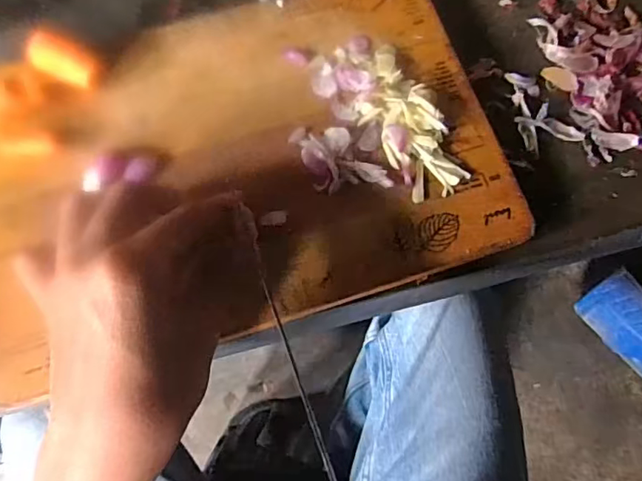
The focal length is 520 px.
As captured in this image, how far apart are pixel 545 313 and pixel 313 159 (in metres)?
0.92

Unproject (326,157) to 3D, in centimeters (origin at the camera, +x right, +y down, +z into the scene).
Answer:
(0.3, -4.7, 29.2)

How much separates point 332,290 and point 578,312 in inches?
36.22

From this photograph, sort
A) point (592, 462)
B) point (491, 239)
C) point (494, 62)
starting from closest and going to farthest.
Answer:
point (491, 239), point (494, 62), point (592, 462)

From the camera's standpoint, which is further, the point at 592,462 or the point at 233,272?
the point at 592,462

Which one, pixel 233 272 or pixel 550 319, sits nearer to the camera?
pixel 233 272

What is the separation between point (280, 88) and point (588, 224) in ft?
0.65

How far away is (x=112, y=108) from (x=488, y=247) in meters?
0.23

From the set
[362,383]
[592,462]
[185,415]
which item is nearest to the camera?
[185,415]

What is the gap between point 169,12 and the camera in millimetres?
332

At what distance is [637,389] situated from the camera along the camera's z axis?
3.391 feet

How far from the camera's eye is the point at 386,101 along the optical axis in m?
0.30

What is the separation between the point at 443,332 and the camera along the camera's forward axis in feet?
1.79

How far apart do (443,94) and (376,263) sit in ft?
0.37

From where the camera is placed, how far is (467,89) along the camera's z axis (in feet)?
1.03

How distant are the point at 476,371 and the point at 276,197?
13.09 inches

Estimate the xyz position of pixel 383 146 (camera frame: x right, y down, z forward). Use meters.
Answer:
(0.036, -0.054, 0.298)

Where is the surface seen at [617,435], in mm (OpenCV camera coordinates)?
(570, 375, 1018)

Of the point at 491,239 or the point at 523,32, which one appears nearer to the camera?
the point at 491,239

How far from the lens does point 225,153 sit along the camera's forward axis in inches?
11.79

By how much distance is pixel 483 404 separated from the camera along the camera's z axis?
1.667 feet

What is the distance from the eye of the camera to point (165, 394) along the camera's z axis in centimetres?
21.9

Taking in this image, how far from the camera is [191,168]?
0.967ft
